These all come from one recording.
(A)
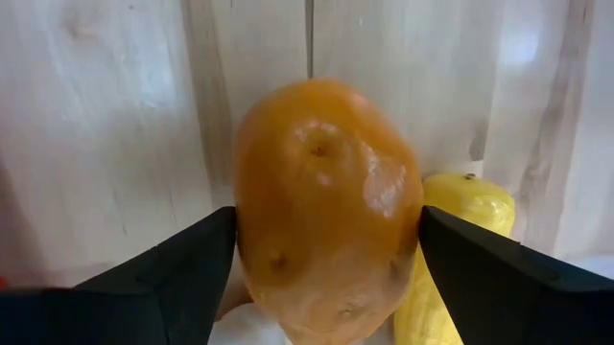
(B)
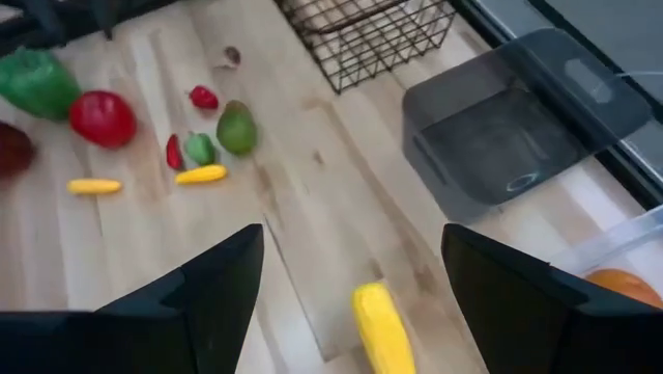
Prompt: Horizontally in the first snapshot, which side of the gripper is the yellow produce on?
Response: right

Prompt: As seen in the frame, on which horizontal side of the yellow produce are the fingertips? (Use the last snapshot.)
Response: right

